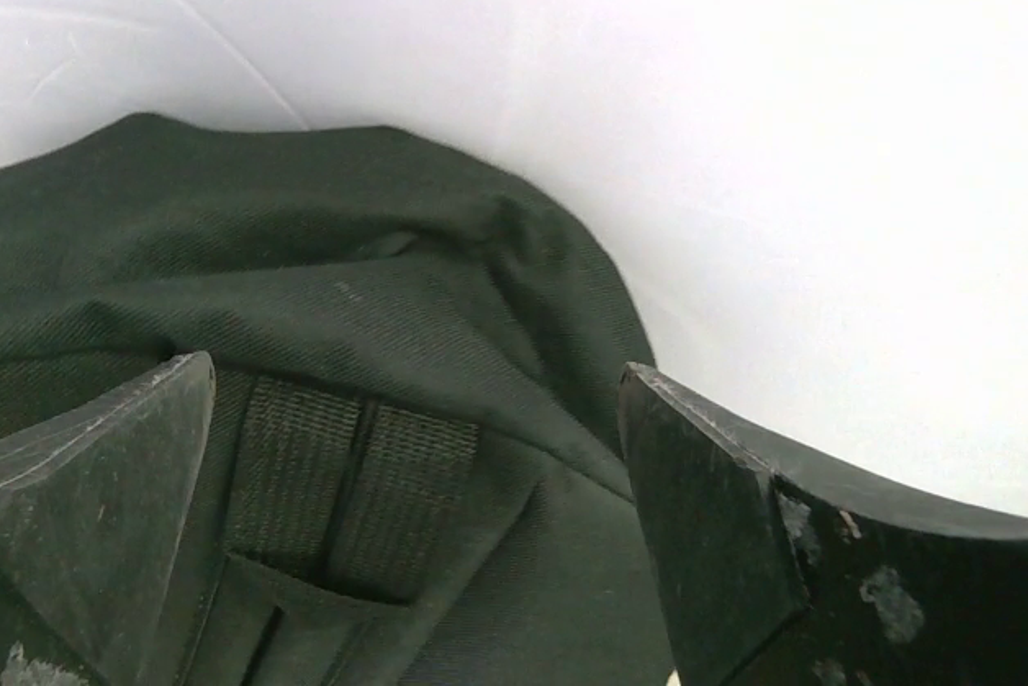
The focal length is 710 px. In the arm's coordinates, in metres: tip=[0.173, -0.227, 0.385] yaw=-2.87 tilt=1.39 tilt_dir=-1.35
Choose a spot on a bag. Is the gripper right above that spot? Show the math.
Bag: pixel (411, 550)
Where the gripper would land: (369, 429)
Error right in the picture ≈ 0.018 m
Error up in the picture ≈ -0.026 m
Picture right, in the arm's axes = (cos(yaw), sin(yaw)) = (cos(-2.87), sin(-2.87)) = (-0.963, -0.268)
Picture up, in the arm's axes = (-sin(yaw), cos(yaw)) = (0.268, -0.963)
Move = error right × picture right + error up × picture up = 0.018 × (-0.963, -0.268) + (-0.026) × (0.268, -0.963) = (-0.024, 0.020) m
Target = tip + move = (0.173, -0.227) + (-0.024, 0.020) = (0.149, -0.207) m
Distance to move = √((-0.024)² + 0.020²) = 0.031 m
Lined up (within 0.02 m)? 0.031 ≥ 0.02, so no
